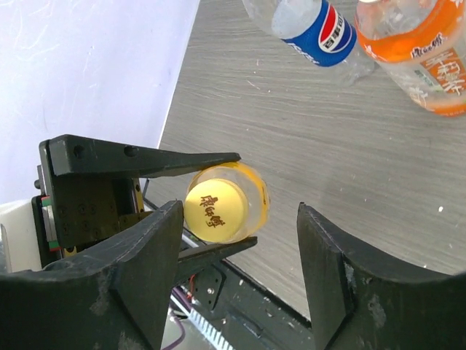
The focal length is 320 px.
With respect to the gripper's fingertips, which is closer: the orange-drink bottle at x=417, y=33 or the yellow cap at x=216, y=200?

yellow cap

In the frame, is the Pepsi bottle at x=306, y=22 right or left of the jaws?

right

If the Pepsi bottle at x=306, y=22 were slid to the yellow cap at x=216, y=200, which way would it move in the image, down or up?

down

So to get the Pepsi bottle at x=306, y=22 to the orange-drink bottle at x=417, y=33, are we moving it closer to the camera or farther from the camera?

closer

